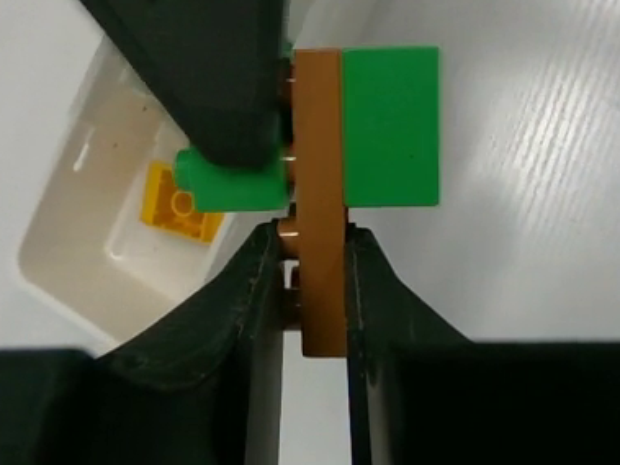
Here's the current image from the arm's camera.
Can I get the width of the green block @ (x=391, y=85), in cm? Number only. 1.8
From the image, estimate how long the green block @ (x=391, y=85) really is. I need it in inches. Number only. 1.2
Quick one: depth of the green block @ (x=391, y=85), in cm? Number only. 12.1
